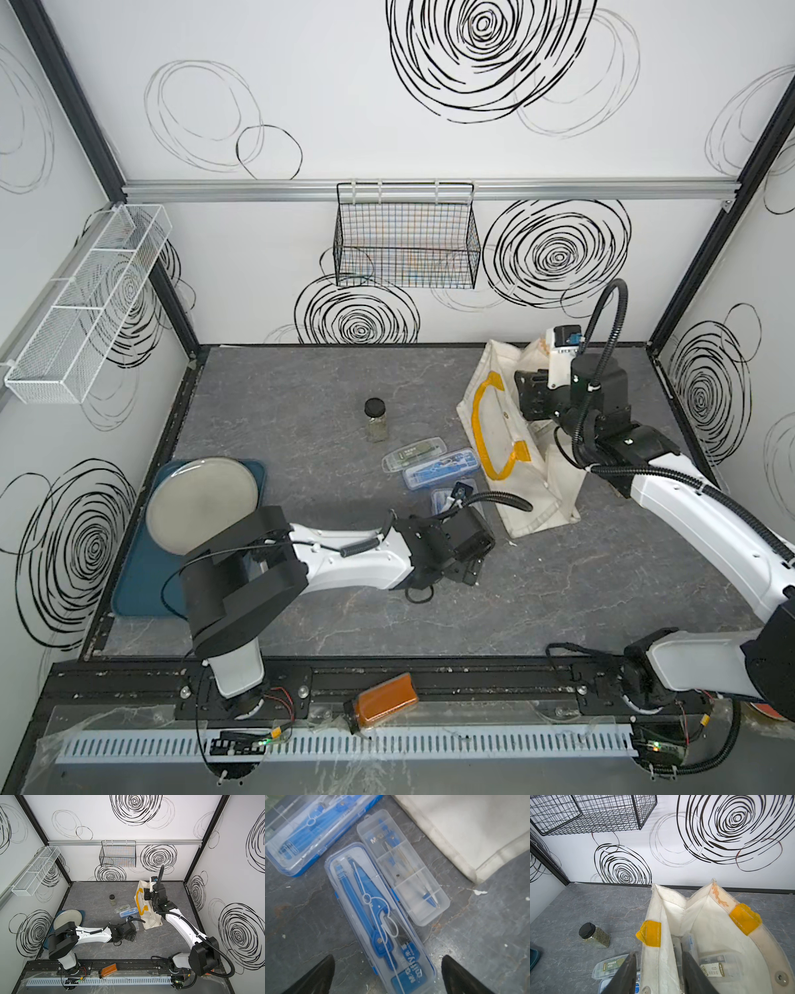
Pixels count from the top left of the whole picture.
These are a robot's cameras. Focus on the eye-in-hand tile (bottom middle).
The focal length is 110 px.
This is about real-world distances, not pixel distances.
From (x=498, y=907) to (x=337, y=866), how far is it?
0.186 meters

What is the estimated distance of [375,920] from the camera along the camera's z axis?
109 millimetres

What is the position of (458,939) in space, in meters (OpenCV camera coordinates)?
(0.066, 0.046, 0.128)

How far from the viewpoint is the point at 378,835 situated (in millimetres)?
124

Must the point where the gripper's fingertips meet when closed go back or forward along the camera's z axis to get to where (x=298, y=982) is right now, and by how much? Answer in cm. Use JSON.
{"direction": "back", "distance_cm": 3.5}

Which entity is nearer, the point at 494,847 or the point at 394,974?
the point at 394,974

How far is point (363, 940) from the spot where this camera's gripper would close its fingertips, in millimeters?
31

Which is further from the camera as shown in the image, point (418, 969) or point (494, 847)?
point (494, 847)

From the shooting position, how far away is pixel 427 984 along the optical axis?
10.7 cm

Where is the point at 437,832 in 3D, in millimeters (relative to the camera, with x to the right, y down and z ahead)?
(48, -71, 141)

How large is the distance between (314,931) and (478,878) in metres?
0.193

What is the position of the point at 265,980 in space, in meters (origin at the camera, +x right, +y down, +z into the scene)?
(-0.141, 0.086, 0.106)

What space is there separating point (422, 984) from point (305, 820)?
8.10 inches

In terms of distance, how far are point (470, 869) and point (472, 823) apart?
0.150ft

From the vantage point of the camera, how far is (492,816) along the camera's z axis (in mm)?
121

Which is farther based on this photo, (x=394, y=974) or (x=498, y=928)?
(x=498, y=928)

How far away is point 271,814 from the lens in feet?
0.379

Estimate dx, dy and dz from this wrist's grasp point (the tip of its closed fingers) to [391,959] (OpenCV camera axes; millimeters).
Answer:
(2, 7, 13)

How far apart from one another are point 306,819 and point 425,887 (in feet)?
0.501

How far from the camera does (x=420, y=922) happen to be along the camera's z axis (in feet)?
0.382

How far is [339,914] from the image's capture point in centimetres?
12.2

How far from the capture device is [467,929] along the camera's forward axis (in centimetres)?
13.1

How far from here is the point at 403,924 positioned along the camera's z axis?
4.46 inches

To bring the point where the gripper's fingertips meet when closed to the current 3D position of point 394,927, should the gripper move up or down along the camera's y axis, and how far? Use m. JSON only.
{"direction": "up", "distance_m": 0.020}

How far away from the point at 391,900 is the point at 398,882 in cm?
1.9
